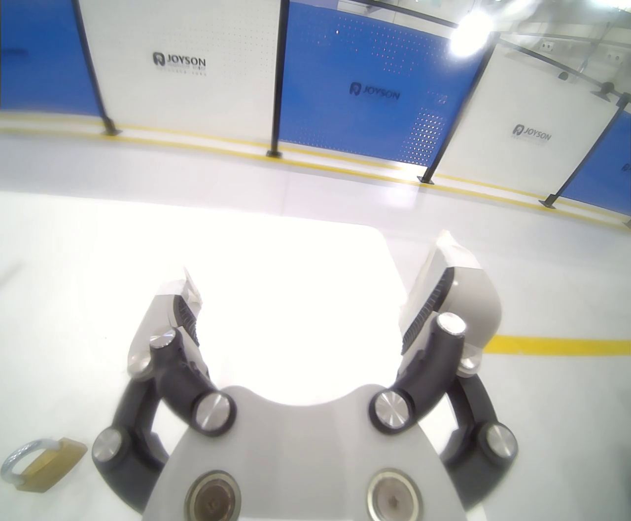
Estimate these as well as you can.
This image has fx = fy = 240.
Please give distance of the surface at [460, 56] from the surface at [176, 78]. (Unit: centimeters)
about 214.0cm

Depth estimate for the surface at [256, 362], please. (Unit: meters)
about 0.271m

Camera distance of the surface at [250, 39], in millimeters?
about 1625mm

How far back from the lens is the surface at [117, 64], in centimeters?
about 172.3cm

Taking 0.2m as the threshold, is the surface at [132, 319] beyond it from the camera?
yes

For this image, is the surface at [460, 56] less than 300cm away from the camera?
yes

